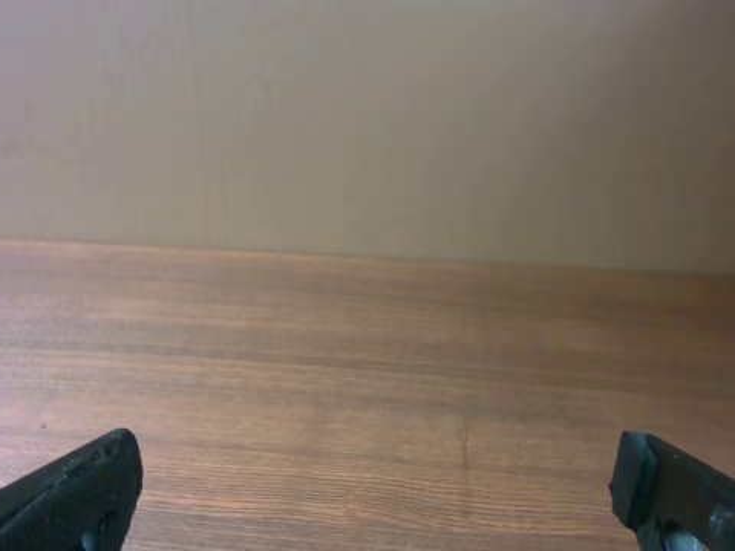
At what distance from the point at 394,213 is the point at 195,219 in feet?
0.81

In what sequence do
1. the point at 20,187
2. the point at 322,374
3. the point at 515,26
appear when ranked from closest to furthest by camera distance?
the point at 322,374
the point at 515,26
the point at 20,187

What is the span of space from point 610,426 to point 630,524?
31.3 centimetres

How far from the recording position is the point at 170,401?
38.2 centimetres

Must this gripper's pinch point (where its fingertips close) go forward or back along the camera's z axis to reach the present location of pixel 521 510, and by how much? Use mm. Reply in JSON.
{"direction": "forward", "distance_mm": 205}

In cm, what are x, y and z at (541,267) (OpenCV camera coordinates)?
(22.0, -1.1, 61.8)

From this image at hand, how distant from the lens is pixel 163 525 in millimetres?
288

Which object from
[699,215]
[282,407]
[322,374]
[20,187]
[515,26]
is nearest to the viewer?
[282,407]

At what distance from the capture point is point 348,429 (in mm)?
359

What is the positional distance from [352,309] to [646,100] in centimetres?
39.5

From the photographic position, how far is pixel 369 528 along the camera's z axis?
0.945 feet

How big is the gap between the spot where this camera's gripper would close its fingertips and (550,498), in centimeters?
26.3

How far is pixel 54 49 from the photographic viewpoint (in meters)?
0.55

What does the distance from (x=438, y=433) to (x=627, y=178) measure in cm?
40.1

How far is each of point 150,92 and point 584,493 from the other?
571 mm

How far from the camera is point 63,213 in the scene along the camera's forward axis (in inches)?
24.90

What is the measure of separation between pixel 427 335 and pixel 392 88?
274 millimetres

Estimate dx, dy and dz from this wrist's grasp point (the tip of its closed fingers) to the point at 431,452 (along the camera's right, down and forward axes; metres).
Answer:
(0.040, 0.087, 0.246)

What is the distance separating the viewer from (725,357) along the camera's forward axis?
0.45 m

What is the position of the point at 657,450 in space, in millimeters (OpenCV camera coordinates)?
(50, 30, 83)

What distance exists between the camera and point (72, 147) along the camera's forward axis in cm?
59.4

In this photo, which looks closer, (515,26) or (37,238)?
(515,26)

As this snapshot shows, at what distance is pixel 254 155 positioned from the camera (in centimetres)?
58.5

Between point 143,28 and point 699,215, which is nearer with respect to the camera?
point 143,28

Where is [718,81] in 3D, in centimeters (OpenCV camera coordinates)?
(38.0, -20.9, 51.6)

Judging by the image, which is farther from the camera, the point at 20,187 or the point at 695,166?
the point at 20,187

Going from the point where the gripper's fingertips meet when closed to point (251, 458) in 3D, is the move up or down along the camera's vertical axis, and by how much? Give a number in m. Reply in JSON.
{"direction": "down", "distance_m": 0.087}
